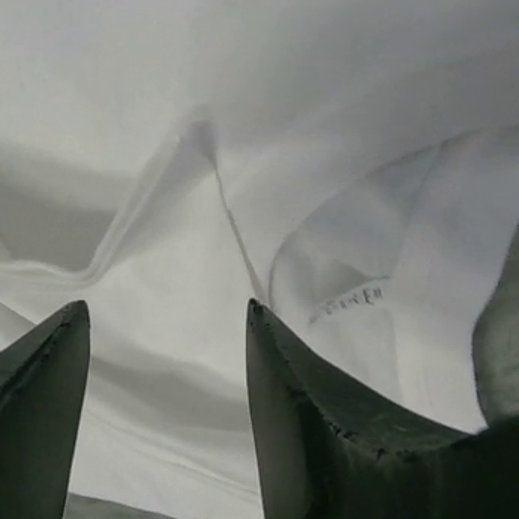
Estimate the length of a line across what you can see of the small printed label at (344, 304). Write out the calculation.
Actual span ≈ 3.0 cm
Endpoints: (310, 320), (386, 287)
Span in pixels = √((386 − 310)² + (320 − 287)²) = 83 px
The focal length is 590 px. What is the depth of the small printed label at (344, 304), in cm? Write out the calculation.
Depth = focal length × actual span ÷ span in pixels = 590 × 3.0 ÷ 83 = 21.3 cm
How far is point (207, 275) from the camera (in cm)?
22.1
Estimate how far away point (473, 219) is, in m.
0.190
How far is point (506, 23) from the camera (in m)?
0.160
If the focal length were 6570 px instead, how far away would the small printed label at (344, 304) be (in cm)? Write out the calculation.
Depth = focal length × actual span ÷ span in pixels = 6570 × 3.0 ÷ 83 = 237.5 cm
